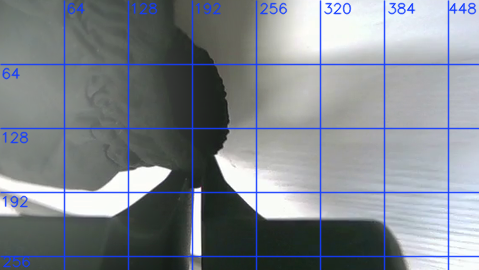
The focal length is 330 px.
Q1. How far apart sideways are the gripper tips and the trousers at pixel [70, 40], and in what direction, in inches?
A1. 2.3 in to the left

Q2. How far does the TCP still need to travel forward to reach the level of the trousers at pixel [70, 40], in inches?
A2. ~1.5 in

